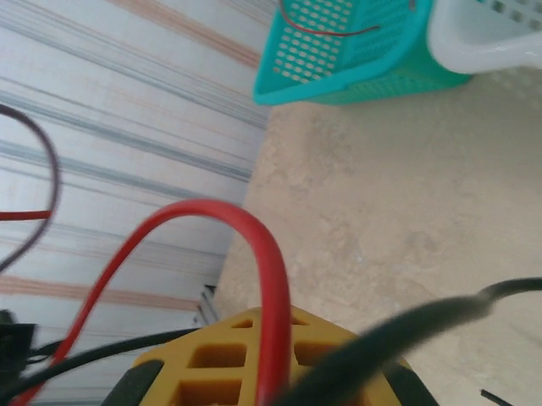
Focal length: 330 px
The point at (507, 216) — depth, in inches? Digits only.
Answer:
9
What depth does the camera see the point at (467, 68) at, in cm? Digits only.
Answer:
17
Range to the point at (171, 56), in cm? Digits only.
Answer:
60
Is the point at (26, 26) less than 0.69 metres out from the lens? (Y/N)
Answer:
Y
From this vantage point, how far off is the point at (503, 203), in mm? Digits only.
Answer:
235
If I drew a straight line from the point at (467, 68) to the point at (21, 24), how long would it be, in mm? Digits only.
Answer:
614
